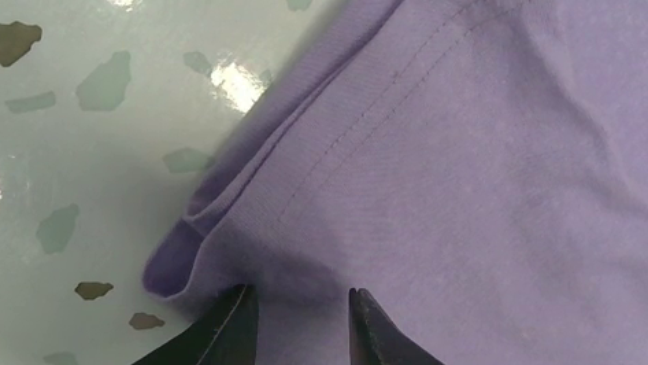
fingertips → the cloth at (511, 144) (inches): 3
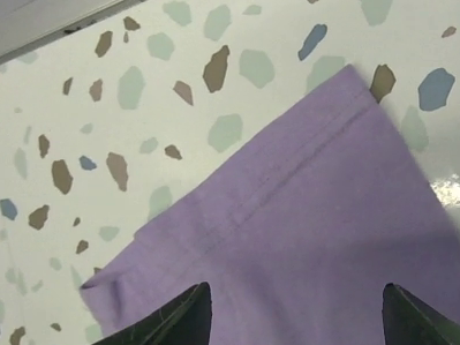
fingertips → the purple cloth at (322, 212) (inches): 2
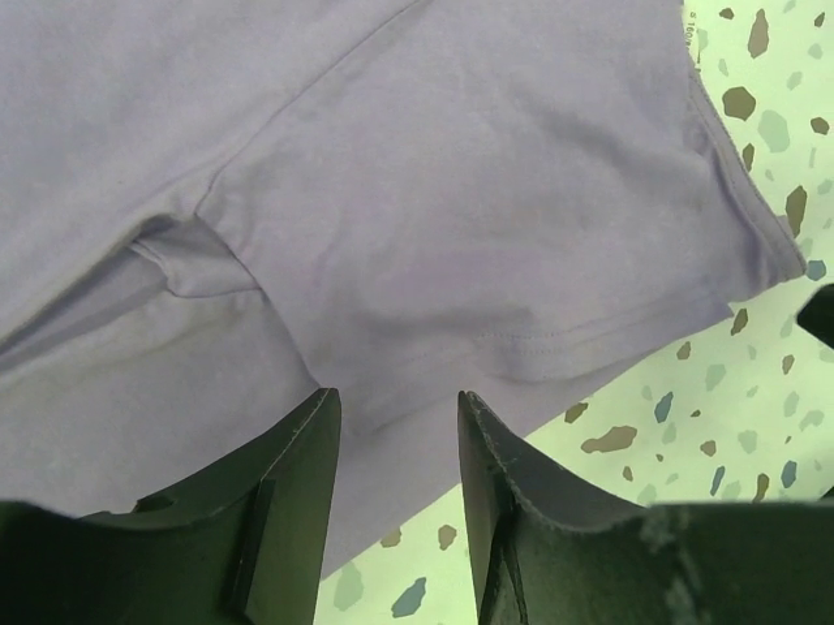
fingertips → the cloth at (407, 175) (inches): 4
